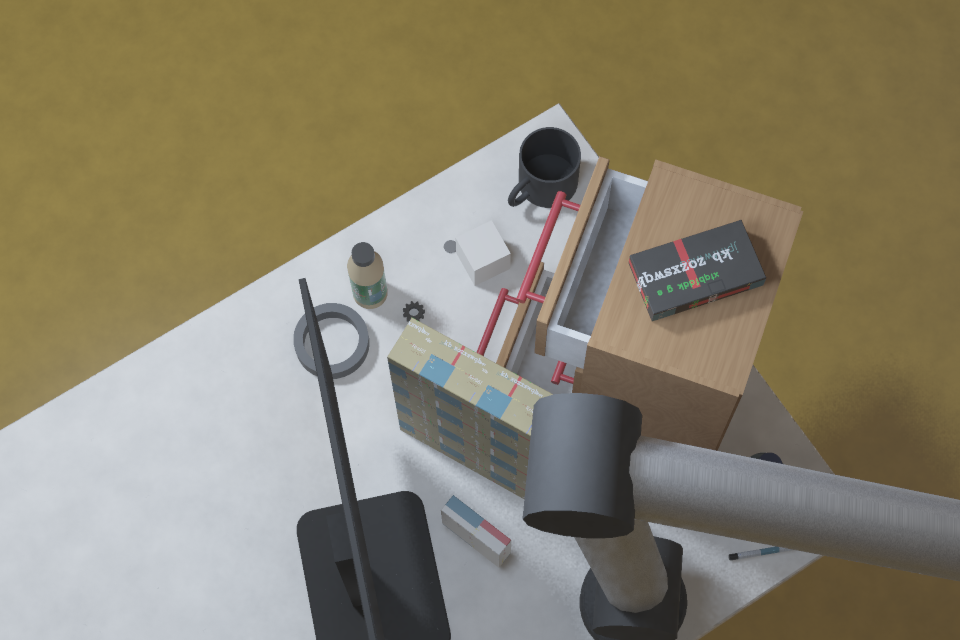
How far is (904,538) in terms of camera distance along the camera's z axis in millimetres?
1625

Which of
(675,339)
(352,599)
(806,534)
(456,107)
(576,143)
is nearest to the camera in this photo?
(806,534)

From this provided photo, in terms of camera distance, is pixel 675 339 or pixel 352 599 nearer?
pixel 675 339

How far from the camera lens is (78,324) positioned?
10.909 ft

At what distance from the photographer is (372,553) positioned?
7.204 ft

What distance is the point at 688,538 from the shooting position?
2210mm

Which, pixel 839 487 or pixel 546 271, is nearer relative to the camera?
pixel 839 487

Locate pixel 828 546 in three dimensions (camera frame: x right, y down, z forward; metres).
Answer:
(0.334, 0.217, 1.620)

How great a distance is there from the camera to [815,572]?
3143mm

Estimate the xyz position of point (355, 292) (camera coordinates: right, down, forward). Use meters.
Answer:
(-0.168, -0.037, 2.283)

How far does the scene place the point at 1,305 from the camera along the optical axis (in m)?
3.34

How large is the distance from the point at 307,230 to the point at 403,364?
145.4 cm

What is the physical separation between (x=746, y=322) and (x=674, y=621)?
44.3cm

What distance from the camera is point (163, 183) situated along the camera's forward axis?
3430 millimetres

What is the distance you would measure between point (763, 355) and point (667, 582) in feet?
4.30

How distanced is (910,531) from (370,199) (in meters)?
1.95

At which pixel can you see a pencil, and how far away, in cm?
(757, 553), 219.4 cm

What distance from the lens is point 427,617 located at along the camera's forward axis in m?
2.17

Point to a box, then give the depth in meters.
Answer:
[476, 531], 2.138 meters
